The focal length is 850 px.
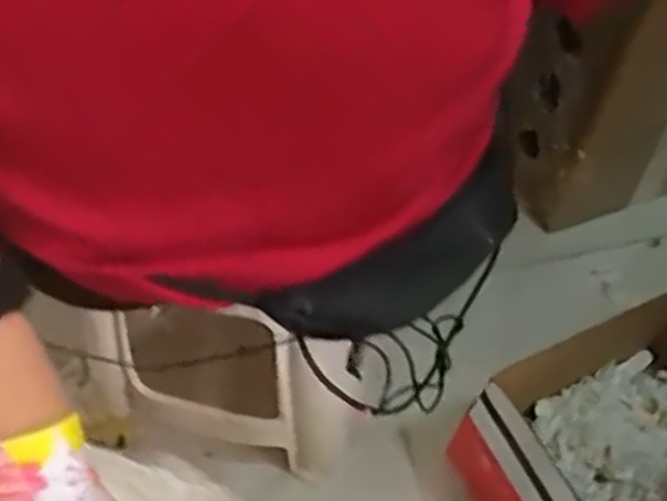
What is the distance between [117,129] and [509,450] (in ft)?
2.422

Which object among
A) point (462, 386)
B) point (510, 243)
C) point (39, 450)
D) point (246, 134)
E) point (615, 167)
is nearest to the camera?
point (39, 450)

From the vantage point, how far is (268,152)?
44.1 centimetres

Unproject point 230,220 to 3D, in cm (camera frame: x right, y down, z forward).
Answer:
(-5.8, -1.7, 48.4)

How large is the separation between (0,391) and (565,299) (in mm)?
1209

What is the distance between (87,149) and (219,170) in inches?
3.02

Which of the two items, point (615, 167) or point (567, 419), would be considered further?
point (615, 167)

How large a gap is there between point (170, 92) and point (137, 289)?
0.243 meters

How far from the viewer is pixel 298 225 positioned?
19.73 inches

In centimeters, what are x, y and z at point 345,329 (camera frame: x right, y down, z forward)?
(0.9, 6.2, 66.6)

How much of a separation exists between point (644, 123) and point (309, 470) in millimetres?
855

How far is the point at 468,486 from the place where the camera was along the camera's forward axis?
1116 millimetres

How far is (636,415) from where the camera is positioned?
1231 mm

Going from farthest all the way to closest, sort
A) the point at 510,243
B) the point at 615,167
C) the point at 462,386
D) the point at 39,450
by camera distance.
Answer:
the point at 615,167 → the point at 510,243 → the point at 462,386 → the point at 39,450

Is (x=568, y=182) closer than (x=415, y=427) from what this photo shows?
No

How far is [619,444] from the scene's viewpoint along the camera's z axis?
1.182 metres

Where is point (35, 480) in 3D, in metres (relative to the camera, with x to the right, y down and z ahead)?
(-0.118, 0.091, 0.337)

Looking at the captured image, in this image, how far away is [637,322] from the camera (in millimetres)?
1156

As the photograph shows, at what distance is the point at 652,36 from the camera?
131.9cm

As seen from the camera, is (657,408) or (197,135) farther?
(657,408)

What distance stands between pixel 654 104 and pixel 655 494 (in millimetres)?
654

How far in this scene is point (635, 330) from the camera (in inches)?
46.04

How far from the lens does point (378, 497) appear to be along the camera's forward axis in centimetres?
132.3
